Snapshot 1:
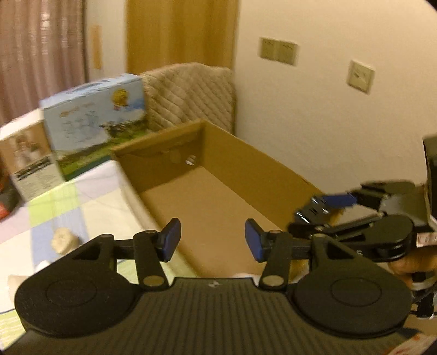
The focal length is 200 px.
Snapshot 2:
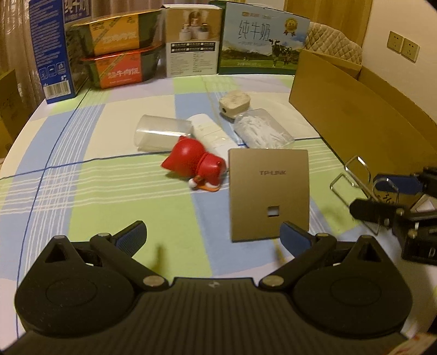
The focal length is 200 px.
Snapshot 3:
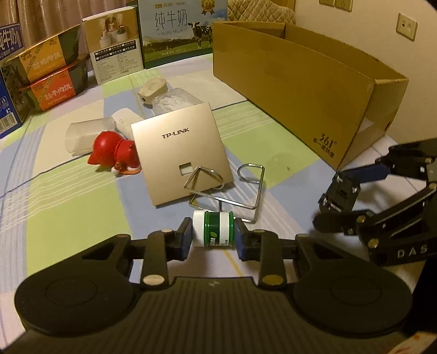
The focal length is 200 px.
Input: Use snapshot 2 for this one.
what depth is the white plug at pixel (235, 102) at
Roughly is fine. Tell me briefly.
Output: The depth is 31 centimeters.
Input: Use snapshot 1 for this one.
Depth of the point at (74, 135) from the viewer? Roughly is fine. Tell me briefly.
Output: About 39 centimeters.
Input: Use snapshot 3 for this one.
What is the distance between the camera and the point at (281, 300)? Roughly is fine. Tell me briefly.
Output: Close to 5 centimeters.
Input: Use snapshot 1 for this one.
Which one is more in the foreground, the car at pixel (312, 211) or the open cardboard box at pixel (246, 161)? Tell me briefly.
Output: It looks like the car is nearer.
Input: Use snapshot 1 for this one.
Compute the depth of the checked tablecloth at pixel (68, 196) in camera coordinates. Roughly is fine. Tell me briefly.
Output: 39 centimeters, roughly.
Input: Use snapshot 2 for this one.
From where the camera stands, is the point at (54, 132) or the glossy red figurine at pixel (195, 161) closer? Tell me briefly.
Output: Pretty sure it's the glossy red figurine at pixel (195, 161).
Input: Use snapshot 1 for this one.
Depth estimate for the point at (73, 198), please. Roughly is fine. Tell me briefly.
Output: It's 39 centimeters away.
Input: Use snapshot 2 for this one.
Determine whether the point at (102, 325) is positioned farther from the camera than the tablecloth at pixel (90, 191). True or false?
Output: false
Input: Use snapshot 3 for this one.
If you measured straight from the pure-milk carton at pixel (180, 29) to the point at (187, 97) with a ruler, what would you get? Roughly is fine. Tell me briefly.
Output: Around 31 centimeters, point to point.
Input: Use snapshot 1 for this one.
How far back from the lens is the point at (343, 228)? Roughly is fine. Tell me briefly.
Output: About 15 centimeters from the camera.
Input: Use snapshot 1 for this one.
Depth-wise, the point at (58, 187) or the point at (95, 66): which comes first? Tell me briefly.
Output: The nearer one is the point at (58, 187).
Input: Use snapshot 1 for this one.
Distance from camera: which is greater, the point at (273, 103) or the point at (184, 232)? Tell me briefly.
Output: It's the point at (273, 103).
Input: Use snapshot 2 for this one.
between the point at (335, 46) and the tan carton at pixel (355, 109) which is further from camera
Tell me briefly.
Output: Farther: the point at (335, 46)
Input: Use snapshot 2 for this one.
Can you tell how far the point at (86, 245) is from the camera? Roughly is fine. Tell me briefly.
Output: It's about 8 centimeters away.
